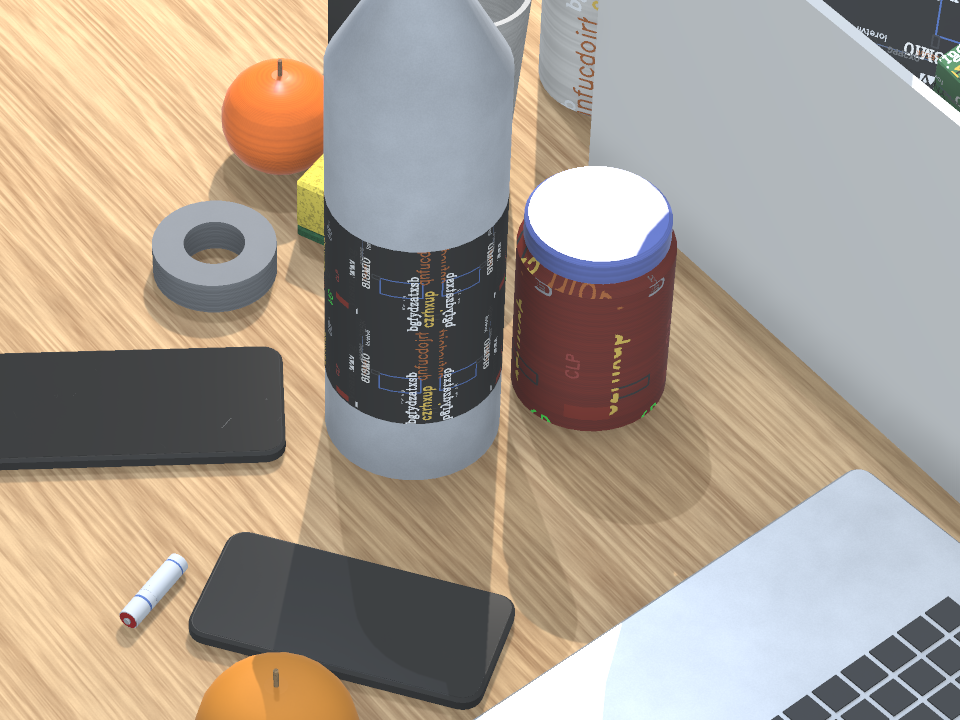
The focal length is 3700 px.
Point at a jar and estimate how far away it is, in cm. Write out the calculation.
Location: (593, 298)
Edges: (588, 430), (600, 166)
Span in the image = sqrt((600 - 588)**2 + (430 - 166)**2) = 264 px
True span ~ 13.4 cm
Depth = focal length * true span / span in the image = 3700 * 13.4 / 264 = 187.8 cm
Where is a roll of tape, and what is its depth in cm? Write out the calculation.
Location: (220, 278)
Edges: (152, 256), (276, 256)
Span in the image = 276 - 152 = 124 px
True span ~ 6.4 cm
Depth = focal length * true span / span in the image = 3700 * 6.4 / 124 = 191.0 cm
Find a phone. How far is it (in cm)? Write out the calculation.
Location: (354, 619)
Edges: (207, 582), (498, 657)
Span in the image = sqrt((498 - 207)**2 + (657 - 582)**2) = 301 px
True span ~ 14.5 cm
Depth = focal length * true span / span in the image = 3700 * 14.5 / 301 = 178.2 cm
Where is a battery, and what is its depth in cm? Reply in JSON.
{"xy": [153, 590], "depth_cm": 176.4}
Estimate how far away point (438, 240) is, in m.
1.720
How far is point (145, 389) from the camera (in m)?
1.862
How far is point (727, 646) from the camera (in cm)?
174.6
